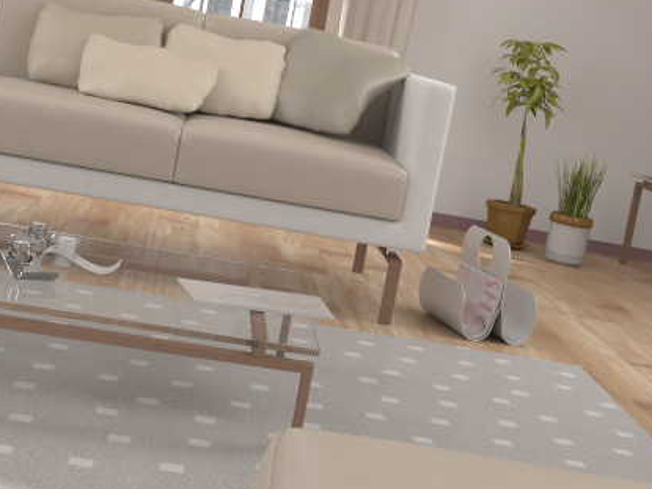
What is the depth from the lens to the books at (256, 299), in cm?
260.0
